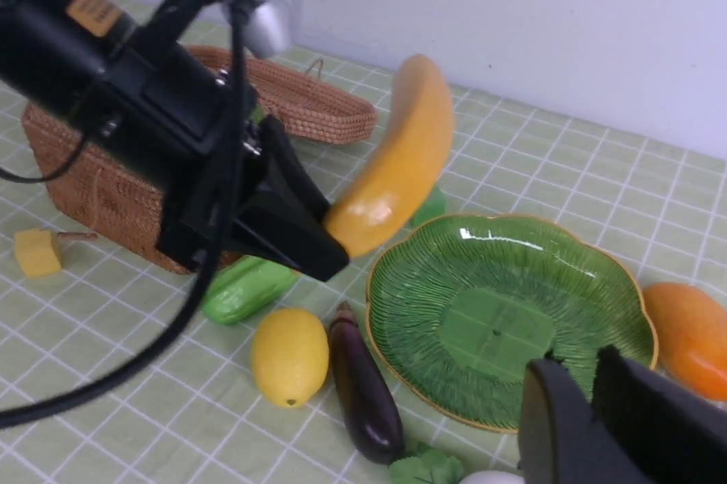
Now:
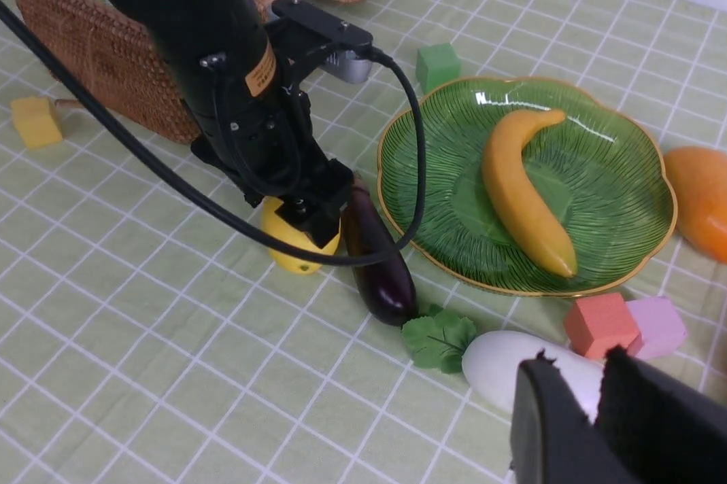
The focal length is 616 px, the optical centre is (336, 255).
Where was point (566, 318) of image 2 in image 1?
hidden
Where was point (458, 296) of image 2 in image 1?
[445, 430]
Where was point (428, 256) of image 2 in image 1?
[414, 390]
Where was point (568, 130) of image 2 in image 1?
[550, 263]
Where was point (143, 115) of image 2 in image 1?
[141, 247]
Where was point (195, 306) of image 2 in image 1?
[179, 442]
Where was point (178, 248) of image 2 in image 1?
[166, 379]
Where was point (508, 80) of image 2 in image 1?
[490, 217]
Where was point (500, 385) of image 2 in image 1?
out of view
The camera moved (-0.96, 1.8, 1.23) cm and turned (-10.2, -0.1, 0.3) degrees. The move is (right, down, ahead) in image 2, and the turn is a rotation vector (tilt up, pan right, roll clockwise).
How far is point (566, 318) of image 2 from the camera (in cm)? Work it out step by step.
Match in image 1: hidden, so can't triangulate
Depth by eye ≈ 48.1 cm
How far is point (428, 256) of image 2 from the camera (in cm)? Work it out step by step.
Match in image 1: (414, 390)
Lens distortion: small
Without the rotation = (414, 390) rotated by (10.2, 0.1, -0.3) degrees = (414, 278)
Shift in y = 278 - 256 = 22 px
Pixels from centre = 278 - 255 = 23 px
Depth = (focal length · move down - pixels from centre · move ahead) / shift = (616 · 1.8 - 23 · 1.23) / 22 = (1108.8 - 28.29) / 22 = 1080.51 / 22 = 49.1 cm
